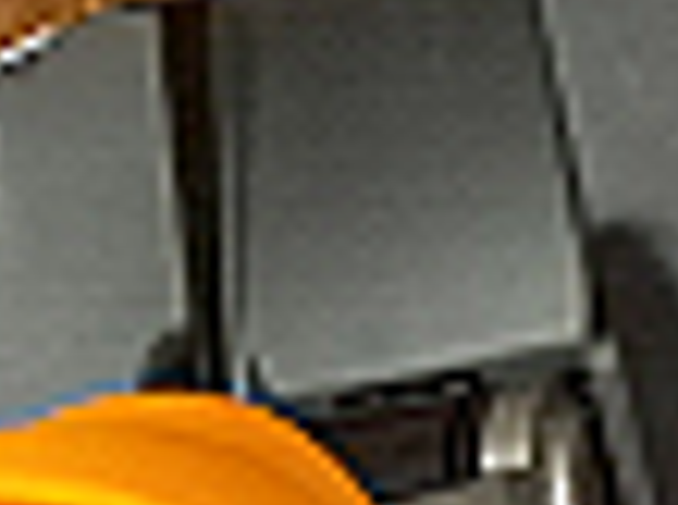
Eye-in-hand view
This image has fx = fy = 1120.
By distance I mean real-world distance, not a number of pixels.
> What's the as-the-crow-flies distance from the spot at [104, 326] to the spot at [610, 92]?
26.5 centimetres.
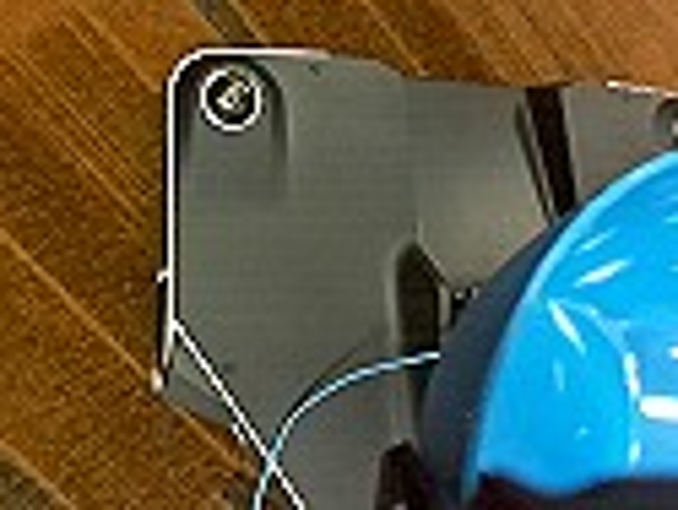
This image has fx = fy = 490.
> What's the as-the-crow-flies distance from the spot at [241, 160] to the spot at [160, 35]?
39.4 centimetres.
